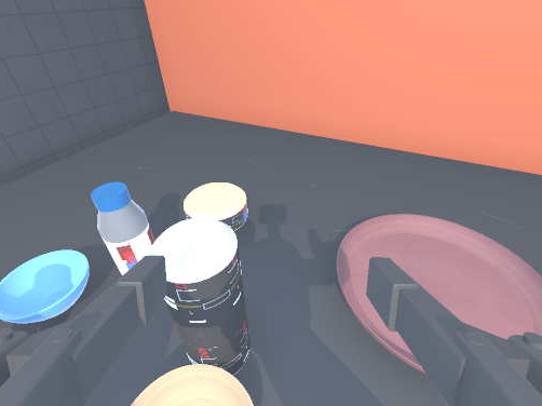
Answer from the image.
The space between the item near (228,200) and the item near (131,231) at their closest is 5.4 cm.
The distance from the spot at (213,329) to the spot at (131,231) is 13.7 cm.
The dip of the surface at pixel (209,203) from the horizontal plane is 0 deg.
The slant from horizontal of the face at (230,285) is 90 deg.
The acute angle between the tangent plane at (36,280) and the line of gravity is 36 deg.
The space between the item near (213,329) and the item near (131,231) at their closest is 8.6 cm.
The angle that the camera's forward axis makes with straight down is 53 deg.
